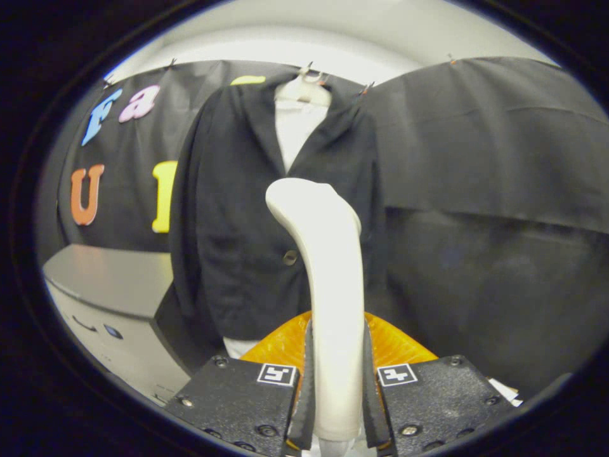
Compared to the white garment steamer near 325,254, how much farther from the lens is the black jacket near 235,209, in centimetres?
20.4
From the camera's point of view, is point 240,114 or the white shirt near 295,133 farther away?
white shirt near 295,133
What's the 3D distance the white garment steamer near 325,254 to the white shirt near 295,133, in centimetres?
32.4
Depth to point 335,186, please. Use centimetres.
37.7
